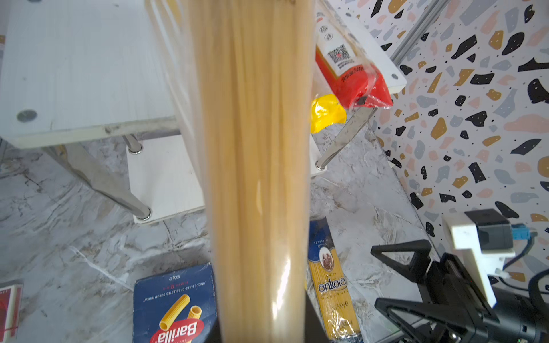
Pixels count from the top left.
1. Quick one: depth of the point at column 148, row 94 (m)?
The point at column 148, row 94 sits about 0.204 metres away.
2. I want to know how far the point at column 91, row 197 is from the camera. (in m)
Estimated at 0.462 metres.
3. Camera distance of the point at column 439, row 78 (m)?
Roughly 0.598 metres.
